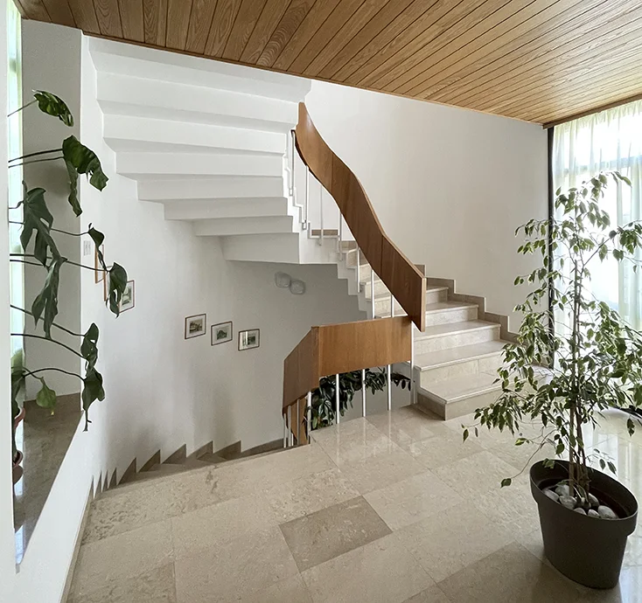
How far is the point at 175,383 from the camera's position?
411 cm

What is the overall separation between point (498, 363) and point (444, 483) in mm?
1726

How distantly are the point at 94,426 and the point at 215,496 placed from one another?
90cm

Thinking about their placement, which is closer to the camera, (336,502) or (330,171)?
(336,502)

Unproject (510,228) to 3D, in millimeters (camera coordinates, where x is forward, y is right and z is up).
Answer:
(4156, 2019, 779)

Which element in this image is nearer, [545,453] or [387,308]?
[545,453]

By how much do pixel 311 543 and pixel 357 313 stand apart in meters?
3.69

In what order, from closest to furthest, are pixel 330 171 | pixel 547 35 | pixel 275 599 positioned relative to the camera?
pixel 275 599 < pixel 547 35 < pixel 330 171

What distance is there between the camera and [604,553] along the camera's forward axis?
4.99ft

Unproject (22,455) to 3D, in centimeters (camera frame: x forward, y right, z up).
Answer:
(143, -109, -56)

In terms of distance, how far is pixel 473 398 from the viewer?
3115 mm

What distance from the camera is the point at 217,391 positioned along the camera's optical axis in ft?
15.4

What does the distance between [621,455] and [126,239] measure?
3.92 m

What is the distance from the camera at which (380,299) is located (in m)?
3.79

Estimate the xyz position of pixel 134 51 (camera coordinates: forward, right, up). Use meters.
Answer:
(2.17, -1.04, 1.39)

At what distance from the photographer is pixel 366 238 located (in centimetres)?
338

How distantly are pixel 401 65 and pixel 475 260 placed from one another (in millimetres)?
2697

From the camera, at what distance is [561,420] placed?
1551 millimetres

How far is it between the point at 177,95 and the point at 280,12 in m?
0.97

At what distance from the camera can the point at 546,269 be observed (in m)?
1.78

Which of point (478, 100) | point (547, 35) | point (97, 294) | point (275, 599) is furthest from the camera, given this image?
point (478, 100)

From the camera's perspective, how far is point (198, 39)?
6.68 feet

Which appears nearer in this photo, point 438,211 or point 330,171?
point 330,171
